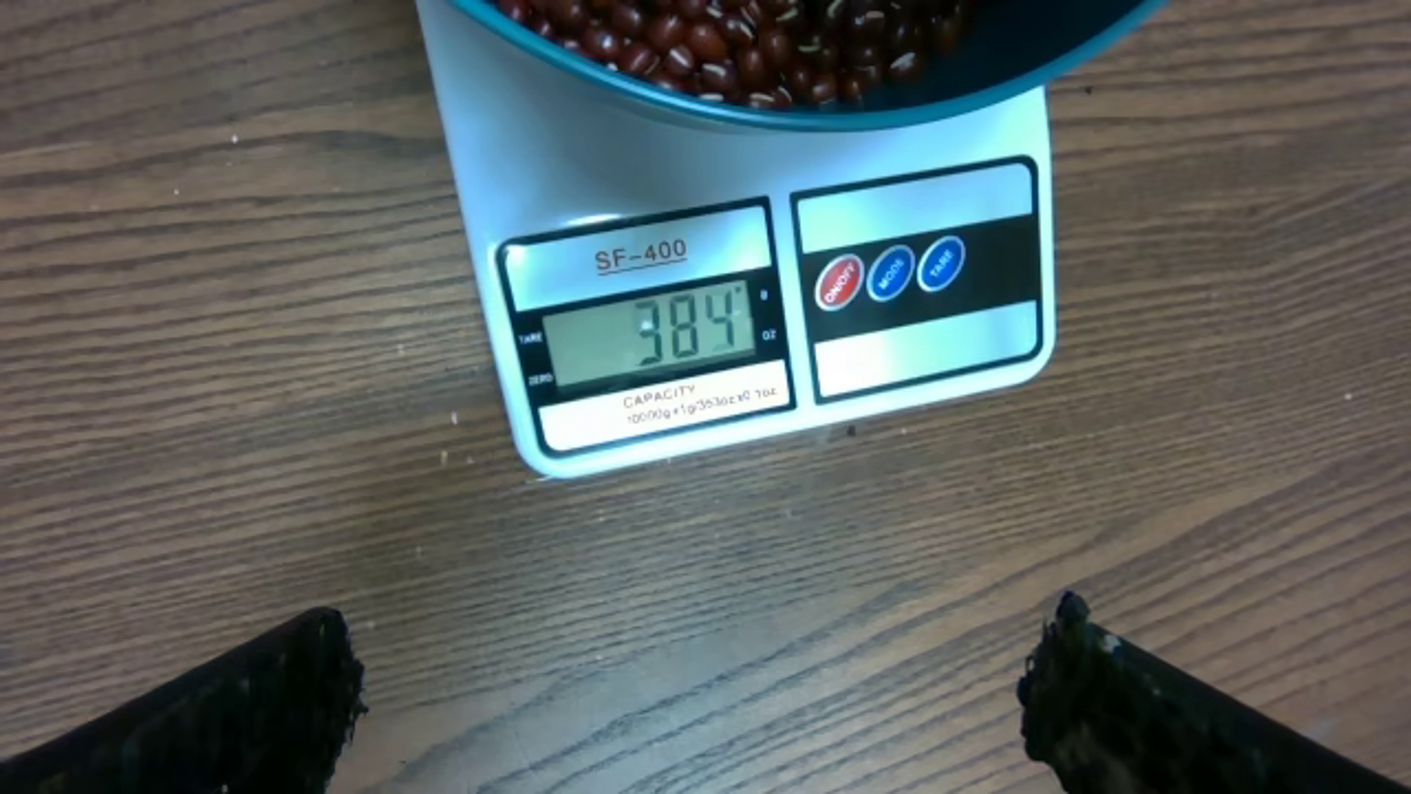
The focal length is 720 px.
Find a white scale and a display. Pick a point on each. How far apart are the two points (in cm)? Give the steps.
White scale: pixel (757, 285), depth ≈ 18.4 cm
Display: pixel (684, 329), depth ≈ 18.4 cm
Gap in the image plane ≈ 2.2 cm
Depth gap = 18.4 - 18.4 = 0.0 cm
Distance = sqrt(gap in the image plane^2 + depth gap^2) = sqrt(2.2^2 + 0.0^2) = 2.2 cm
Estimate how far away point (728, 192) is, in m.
0.178
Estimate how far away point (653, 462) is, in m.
0.204
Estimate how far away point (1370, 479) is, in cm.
24.4
